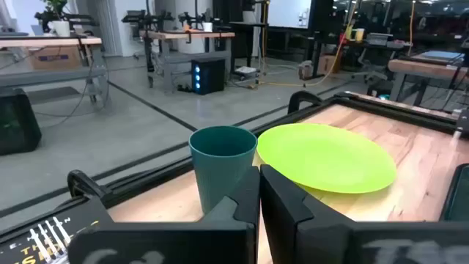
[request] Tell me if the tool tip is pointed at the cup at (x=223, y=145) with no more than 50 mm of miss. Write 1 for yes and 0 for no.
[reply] 0
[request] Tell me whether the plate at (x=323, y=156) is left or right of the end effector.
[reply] right
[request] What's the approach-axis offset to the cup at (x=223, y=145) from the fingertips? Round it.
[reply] approximately 19 cm
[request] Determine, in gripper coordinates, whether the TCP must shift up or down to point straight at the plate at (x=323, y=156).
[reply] down
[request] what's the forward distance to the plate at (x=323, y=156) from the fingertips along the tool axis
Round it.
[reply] approximately 33 cm
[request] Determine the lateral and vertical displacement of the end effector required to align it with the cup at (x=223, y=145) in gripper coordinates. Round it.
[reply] left by 3 cm and down by 7 cm
